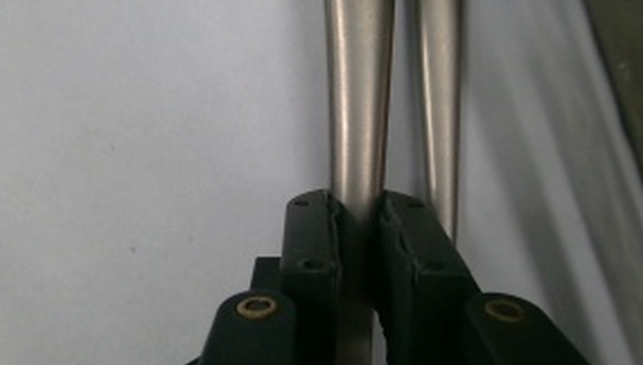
<question>depth of the surface at x=423, y=12
1) 171 mm 2) 112 mm</question>
<answer>2</answer>
<question>Distance from the surface at x=104, y=55 to the surface at x=423, y=12?
1) 75 mm 2) 49 mm 3) 113 mm</question>
<answer>1</answer>
<question>depth of the surface at x=82, y=312
1) 57 mm 2) 248 mm 3) 119 mm 4) 28 mm</question>
<answer>3</answer>
<question>How far from the camera would you say the surface at x=131, y=327 is?
1) 236 mm 2) 61 mm 3) 119 mm 4) 31 mm</question>
<answer>3</answer>
<question>Roughly how much farther back than the surface at x=316, y=201 is the surface at x=513, y=251?
1) 69 mm 2) 43 mm 3) 27 mm</question>
<answer>3</answer>
<question>the depth at the surface at x=104, y=55?
1) 115 mm 2) 174 mm</question>
<answer>1</answer>
<question>How far is the surface at x=131, y=163 from me, looking through this camera?
1) 335 mm 2) 117 mm 3) 198 mm 4) 567 mm</question>
<answer>2</answer>
